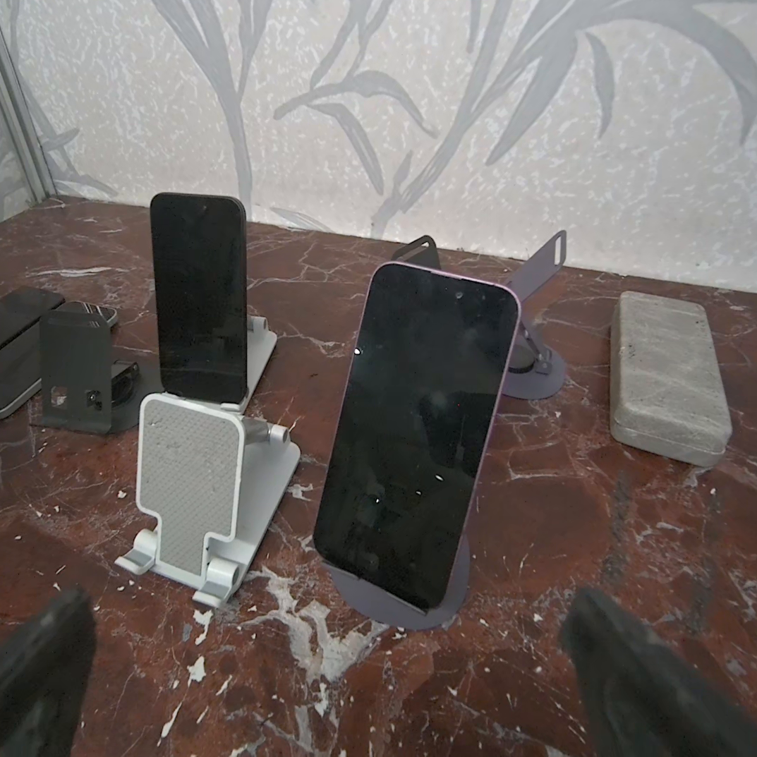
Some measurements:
Question: If the gripper visits the black phone and then comes home, is the outward part of the trip rightward as seen from the wrist camera?
Answer: no

Question: If the robot pushed the black phone sideways toward the grey block at pixel 669,379, would it push to the right or left, as seen by the camera?
Answer: right

